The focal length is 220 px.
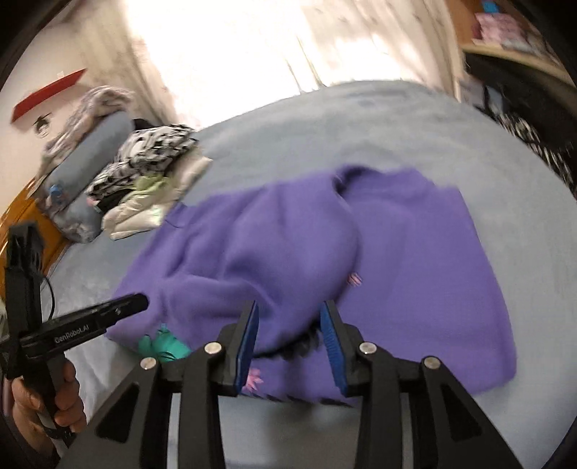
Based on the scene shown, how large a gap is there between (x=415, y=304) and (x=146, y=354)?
0.894ft

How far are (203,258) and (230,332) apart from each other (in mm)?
174

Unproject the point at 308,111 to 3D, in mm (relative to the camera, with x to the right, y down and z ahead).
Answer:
(63, -479, 667)

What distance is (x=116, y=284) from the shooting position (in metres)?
0.356

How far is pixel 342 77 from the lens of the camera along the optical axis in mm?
936

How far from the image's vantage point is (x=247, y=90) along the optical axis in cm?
105.8

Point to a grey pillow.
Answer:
(90, 158)

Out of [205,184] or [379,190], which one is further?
[205,184]

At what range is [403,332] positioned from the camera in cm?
14.9

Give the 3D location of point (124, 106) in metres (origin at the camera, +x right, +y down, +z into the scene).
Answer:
(-0.869, -0.751, 0.733)

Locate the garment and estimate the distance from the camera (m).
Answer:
(414, 252), 0.197 m

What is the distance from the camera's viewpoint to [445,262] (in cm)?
17.5

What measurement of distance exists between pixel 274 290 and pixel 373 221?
0.473 feet

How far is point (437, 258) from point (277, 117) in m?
0.768

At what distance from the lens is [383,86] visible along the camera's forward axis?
69.8 cm

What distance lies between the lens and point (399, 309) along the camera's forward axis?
164mm

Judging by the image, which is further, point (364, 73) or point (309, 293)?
point (364, 73)

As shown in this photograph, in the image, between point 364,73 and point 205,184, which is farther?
point 364,73

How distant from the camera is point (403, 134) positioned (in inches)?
15.27
